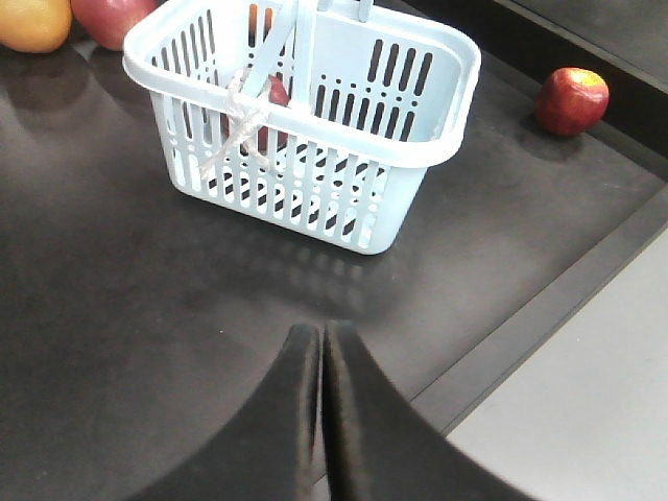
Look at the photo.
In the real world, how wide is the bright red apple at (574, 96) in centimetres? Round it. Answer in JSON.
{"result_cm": 7}
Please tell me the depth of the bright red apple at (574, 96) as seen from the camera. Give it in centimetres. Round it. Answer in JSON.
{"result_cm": 59}
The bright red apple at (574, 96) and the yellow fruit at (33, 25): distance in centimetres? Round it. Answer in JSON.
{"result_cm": 61}
